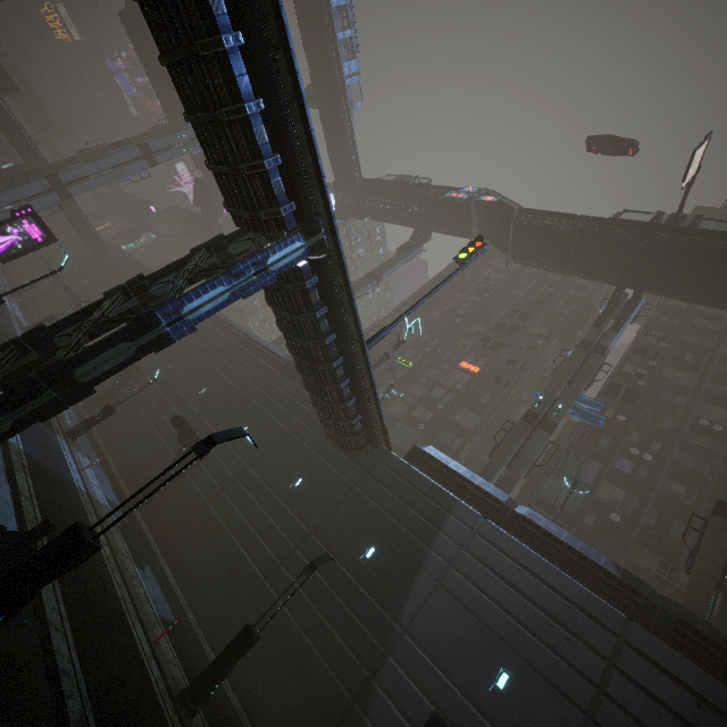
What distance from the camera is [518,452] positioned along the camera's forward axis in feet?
79.6

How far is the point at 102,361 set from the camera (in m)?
9.55

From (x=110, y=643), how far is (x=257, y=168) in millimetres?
13612

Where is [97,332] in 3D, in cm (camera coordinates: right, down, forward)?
(-723, -85, 987)

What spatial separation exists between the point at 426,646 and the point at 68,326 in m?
16.8

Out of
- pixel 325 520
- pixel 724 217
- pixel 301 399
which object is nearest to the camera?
pixel 325 520

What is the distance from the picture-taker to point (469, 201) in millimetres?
40781

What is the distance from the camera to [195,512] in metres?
20.4

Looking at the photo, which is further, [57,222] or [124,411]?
[57,222]

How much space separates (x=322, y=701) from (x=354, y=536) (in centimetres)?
601

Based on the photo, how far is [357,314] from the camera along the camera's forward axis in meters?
14.4

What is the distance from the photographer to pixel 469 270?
51.8 meters

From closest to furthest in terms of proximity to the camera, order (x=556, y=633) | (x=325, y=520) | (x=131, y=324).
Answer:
(x=131, y=324) < (x=556, y=633) < (x=325, y=520)

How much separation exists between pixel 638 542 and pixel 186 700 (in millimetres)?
28530

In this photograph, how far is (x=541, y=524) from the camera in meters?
17.0

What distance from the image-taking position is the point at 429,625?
14641 mm

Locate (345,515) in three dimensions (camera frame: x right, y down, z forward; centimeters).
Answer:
(-90, 777, 1862)

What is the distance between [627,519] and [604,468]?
13.3 ft

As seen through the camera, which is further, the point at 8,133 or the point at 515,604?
the point at 8,133

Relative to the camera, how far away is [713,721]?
11.3 m

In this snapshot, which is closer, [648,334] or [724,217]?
[648,334]

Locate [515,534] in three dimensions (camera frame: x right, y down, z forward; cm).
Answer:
(700, 789, 1678)

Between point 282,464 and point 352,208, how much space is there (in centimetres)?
4371
